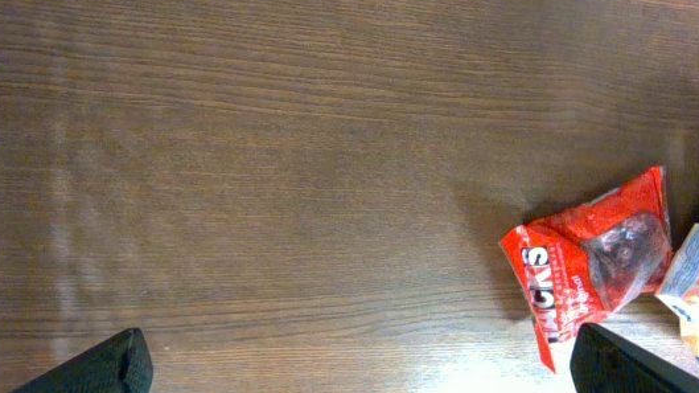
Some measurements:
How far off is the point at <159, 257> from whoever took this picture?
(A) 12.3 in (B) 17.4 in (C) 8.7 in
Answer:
A
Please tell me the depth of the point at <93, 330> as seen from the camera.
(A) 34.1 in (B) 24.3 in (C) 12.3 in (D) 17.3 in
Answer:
C
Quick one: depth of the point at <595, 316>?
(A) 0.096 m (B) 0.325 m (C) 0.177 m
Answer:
B
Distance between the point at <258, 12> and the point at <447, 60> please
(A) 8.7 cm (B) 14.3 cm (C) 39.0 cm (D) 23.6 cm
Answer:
B
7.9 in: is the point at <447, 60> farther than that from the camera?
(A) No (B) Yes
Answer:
B
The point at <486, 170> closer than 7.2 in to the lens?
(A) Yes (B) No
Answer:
B
